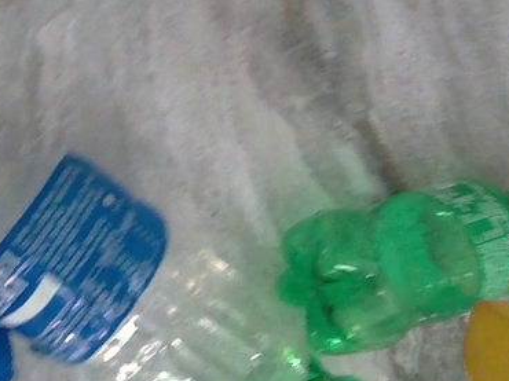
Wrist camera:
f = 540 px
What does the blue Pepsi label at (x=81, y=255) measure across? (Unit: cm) The true width of the blue Pepsi label at (x=81, y=255) is 4.6 cm.
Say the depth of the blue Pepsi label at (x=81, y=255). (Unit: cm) The camera sees the blue Pepsi label at (x=81, y=255) at a depth of 16.9 cm.
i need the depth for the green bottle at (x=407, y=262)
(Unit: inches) Along the camera's viewing axis, the green bottle at (x=407, y=262) is 8.9 in out.
